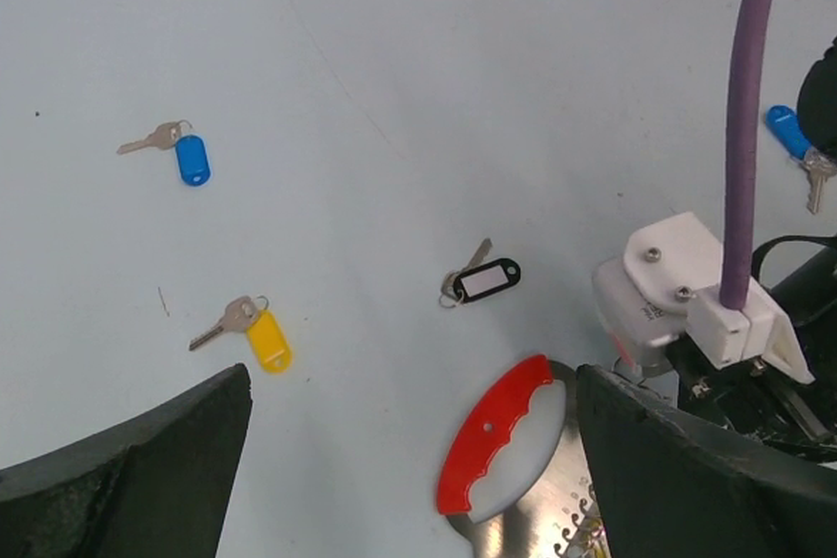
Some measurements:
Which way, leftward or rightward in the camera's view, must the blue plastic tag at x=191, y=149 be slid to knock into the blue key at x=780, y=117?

rightward

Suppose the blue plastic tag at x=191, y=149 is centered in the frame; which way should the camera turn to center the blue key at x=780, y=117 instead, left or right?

right

